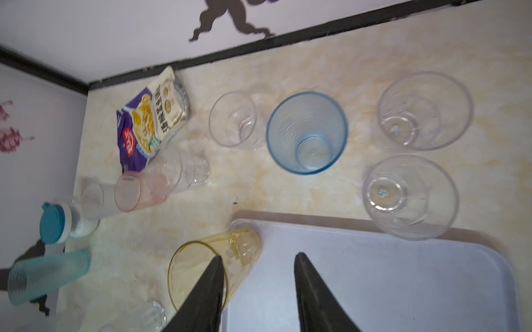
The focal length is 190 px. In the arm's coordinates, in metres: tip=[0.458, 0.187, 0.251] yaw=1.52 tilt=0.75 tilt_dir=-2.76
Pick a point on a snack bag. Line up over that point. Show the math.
Snack bag: at (154, 115)
Where the gripper would land: (308, 218)
Error right in the picture ≈ -0.333 m
Error up in the picture ≈ 0.210 m
Picture right, in the arm's axes = (cos(yaw), sin(yaw)) = (cos(1.52), sin(1.52)) = (0.051, 0.999)
Picture up, in the arm's axes = (-sin(yaw), cos(yaw)) = (-0.999, 0.051)
Move = error right × picture right + error up × picture up = -0.333 × (0.051, 0.999) + 0.210 × (-0.999, 0.051) = (-0.227, -0.322) m
Target = tip + move = (0.458, 0.187) + (-0.227, -0.322) = (0.231, -0.135) m
Length of the move = √((-0.227)² + (-0.322)²) = 0.394 m
Lined up to begin with (within 0.02 m)? 0.394 ≥ 0.02, so no
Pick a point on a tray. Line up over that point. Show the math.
Tray: at (433, 285)
Where the gripper would land: (308, 218)
Error right in the picture ≈ 0.153 m
Error up in the picture ≈ -0.076 m
Picture right, in the arm's axes = (cos(yaw), sin(yaw)) = (cos(1.52), sin(1.52)) = (0.051, 0.999)
Picture up, in the arm's axes = (-sin(yaw), cos(yaw)) = (-0.999, 0.051)
Move = error right × picture right + error up × picture up = 0.153 × (0.051, 0.999) + (-0.076) × (-0.999, 0.051) = (0.084, 0.149) m
Target = tip + move = (0.458, 0.187) + (0.084, 0.149) = (0.542, 0.336) m
Length of the move = √(0.084² + 0.149²) = 0.171 m
Lined up to begin with (within 0.02 m)? 0.171 ≥ 0.02, so no
